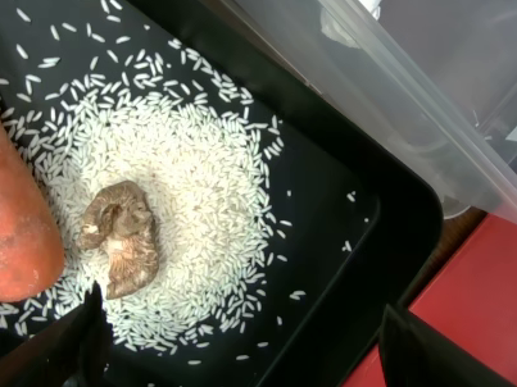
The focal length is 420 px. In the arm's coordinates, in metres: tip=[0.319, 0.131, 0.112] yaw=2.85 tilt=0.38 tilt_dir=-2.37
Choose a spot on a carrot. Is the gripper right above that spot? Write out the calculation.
Carrot: pixel (10, 238)
Spot straight below the gripper: (197, 216)
Offset right in the image ≈ -0.076 m
Offset up in the image ≈ 0.001 m
Image right, in the arm's axes = (cos(yaw), sin(yaw)) = (cos(2.85), sin(2.85)) = (-0.958, 0.287)
Image up, in the arm's axes = (-sin(yaw), cos(yaw)) = (-0.287, -0.958)
Move = offset right × image right + offset up × image up = -0.076 × (-0.958, 0.287) + 0.001 × (-0.287, -0.958) = (0.073, -0.023) m
Target = tip + move = (0.319, 0.131) + (0.073, -0.023) = (0.392, 0.108) m
Distance to move = √(0.073² + (-0.023)²) = 0.077 m
Lined up (within 0.02 m)? 0.077 ≥ 0.02, so no
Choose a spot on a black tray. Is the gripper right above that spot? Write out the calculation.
Black tray: pixel (296, 376)
Spot straight below the gripper: (197, 216)
Offset right in the image ≈ 0.051 m
Offset up in the image ≈ -0.085 m
Image right, in the arm's axes = (cos(yaw), sin(yaw)) = (cos(2.85), sin(2.85)) = (-0.958, 0.287)
Image up, in the arm's axes = (-sin(yaw), cos(yaw)) = (-0.287, -0.958)
Move = offset right × image right + offset up × image up = 0.051 × (-0.958, 0.287) + (-0.085) × (-0.287, -0.958) = (-0.024, 0.096) m
Target = tip + move = (0.319, 0.131) + (-0.024, 0.096) = (0.295, 0.227) m
Distance to move = √((-0.024)² + 0.096²) = 0.099 m
Lined up (within 0.02 m)? 0.099 ≥ 0.02, so no
